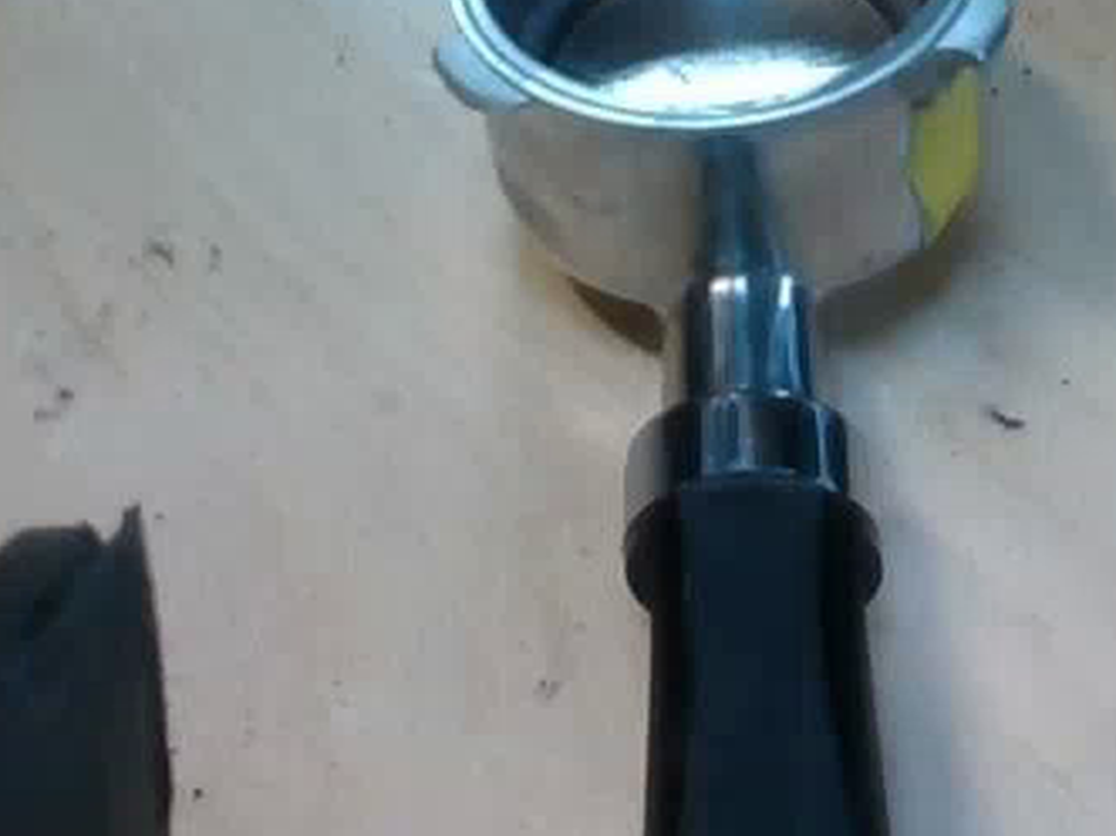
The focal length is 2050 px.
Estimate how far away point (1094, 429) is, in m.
0.233
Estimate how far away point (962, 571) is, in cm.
22.2
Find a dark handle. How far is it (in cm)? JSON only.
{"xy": [750, 564], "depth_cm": 19.5}
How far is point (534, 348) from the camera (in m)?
0.244
